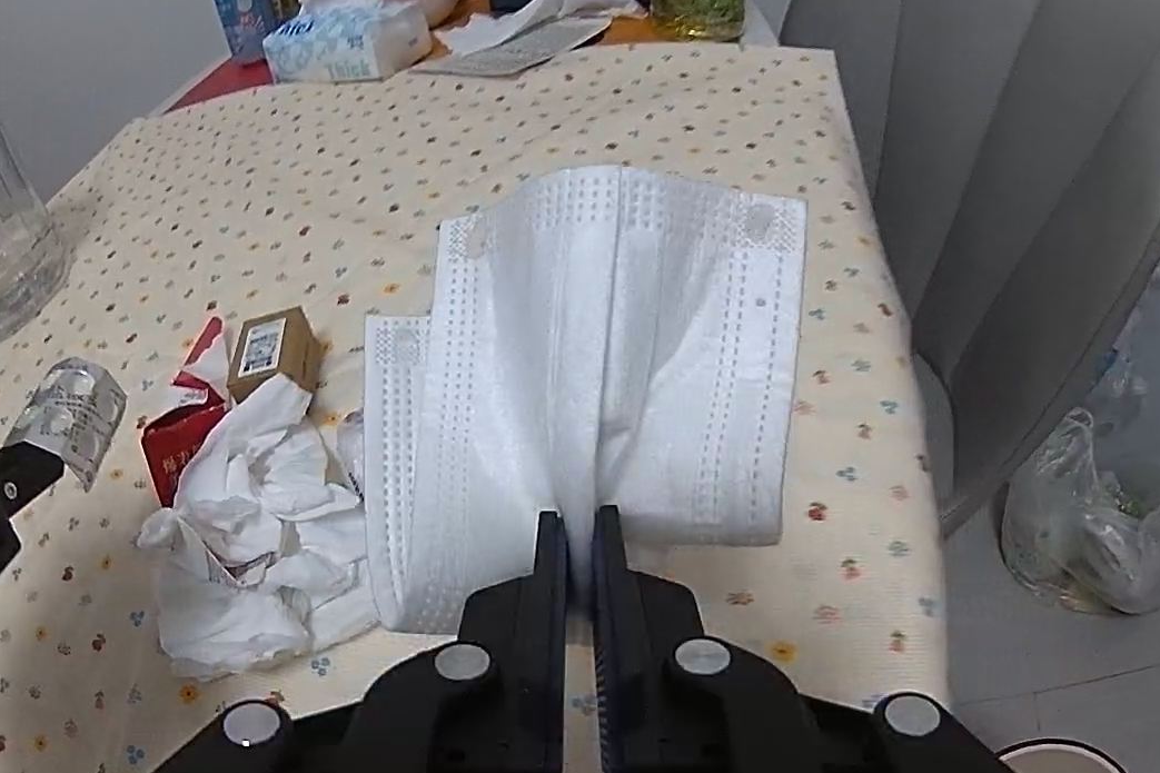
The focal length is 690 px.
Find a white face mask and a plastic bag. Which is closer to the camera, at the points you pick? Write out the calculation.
White face mask: at (602, 348), depth ≈ 12.7 cm
Plastic bag: at (1090, 534), depth ≈ 74.1 cm
Compare the depths: 12.7 < 74.1
Answer: white face mask
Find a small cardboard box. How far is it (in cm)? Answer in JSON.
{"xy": [275, 344], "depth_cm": 27.7}
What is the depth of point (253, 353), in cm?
27.6
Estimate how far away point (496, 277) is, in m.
0.145
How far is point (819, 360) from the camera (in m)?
0.278
